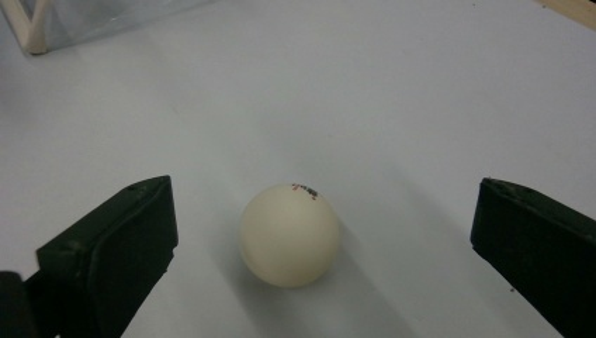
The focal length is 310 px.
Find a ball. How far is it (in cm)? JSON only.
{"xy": [291, 234], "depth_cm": 10.5}
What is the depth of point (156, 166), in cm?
15.6
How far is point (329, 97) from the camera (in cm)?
18.6
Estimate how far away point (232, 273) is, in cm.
13.0
